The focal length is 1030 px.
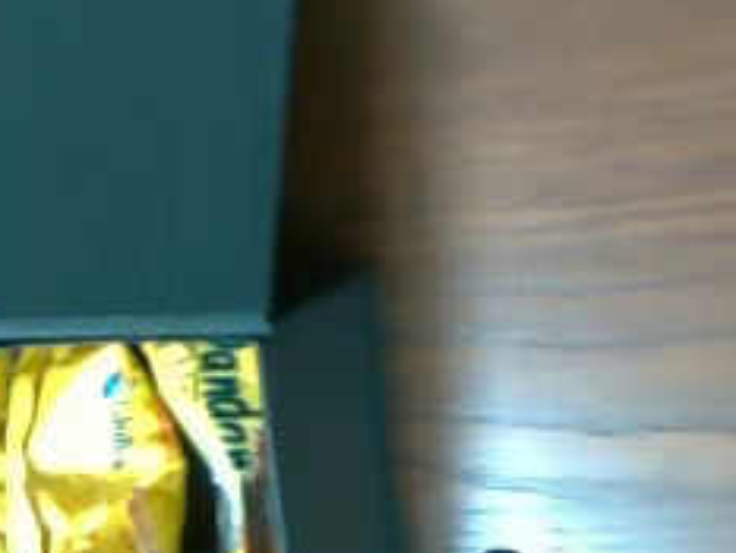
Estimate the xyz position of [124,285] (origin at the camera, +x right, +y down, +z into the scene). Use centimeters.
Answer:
(-5.5, 0.2, 24.1)

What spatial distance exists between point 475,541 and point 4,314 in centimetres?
15.3

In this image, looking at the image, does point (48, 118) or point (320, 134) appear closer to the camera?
point (48, 118)

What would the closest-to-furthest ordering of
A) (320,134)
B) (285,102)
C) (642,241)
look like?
(285,102)
(642,241)
(320,134)

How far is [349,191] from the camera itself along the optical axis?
0.995 feet

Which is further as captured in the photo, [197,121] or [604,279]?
[604,279]

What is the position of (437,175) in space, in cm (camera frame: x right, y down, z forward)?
(2.1, -2.9, 29.4)

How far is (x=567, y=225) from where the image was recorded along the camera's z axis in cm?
28.7

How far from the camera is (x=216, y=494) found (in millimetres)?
310

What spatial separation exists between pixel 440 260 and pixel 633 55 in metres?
0.080

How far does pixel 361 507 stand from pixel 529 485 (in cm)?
5.3

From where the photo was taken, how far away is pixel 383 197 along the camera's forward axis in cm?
30.1

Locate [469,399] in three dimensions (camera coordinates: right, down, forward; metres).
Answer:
(0.031, 0.037, 0.306)

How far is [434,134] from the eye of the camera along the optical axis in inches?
11.51

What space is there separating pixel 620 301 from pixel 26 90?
0.168 m

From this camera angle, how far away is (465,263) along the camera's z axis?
29.8cm

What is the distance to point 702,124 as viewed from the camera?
27.0 cm

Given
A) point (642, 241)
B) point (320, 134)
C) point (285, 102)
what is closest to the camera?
point (285, 102)

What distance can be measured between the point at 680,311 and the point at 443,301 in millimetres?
68

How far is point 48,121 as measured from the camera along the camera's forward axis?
0.855 feet

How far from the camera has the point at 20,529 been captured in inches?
12.18

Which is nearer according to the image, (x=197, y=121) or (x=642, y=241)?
(x=197, y=121)

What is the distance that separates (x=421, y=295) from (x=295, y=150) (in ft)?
0.187
